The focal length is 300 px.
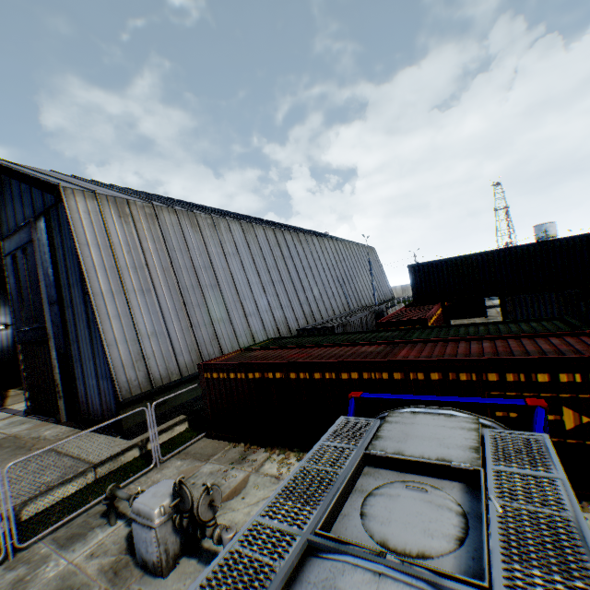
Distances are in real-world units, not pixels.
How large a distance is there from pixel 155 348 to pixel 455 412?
12802 millimetres

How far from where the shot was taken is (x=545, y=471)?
2.94 m

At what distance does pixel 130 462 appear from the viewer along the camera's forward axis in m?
11.0

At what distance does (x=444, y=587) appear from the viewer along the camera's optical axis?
2021 millimetres

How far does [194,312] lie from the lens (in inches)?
638

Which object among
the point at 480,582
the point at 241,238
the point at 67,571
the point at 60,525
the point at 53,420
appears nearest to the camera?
the point at 480,582

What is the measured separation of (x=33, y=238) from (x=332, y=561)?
19194mm

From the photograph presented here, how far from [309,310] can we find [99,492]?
19345mm

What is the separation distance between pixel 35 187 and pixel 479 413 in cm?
2054

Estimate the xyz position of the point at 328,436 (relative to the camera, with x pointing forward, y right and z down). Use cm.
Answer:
(432, 49, 207)

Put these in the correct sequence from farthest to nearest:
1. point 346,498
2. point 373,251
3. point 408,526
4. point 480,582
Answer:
point 373,251 → point 346,498 → point 408,526 → point 480,582

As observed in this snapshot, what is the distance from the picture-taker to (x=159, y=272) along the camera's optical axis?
604 inches

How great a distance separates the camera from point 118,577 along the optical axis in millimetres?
5984

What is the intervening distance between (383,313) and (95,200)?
72.9 ft

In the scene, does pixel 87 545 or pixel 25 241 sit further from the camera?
pixel 25 241

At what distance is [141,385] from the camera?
12.6 metres

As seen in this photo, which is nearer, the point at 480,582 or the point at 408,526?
the point at 480,582

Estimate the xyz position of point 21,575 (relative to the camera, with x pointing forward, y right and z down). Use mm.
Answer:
(6414, -5943, 6103)

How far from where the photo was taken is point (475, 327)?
10.9m

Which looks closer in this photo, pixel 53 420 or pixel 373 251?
pixel 53 420

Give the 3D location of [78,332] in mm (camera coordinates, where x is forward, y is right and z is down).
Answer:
(13773, -10093, 1743)

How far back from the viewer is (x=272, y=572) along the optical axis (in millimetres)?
2311

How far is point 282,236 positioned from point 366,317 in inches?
432
